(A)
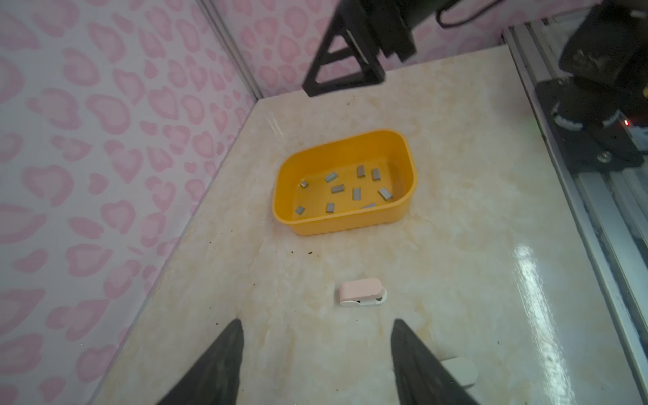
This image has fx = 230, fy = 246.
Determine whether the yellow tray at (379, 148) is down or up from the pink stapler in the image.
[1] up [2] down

1

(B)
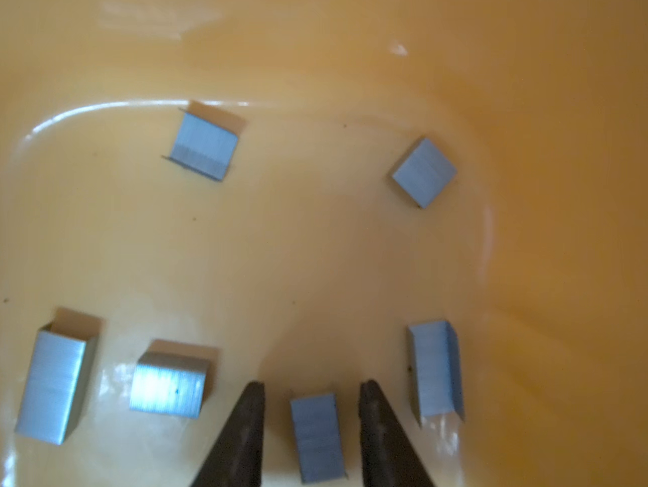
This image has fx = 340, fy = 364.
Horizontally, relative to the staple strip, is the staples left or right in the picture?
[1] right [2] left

2

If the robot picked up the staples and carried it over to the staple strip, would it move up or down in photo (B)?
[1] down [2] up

1

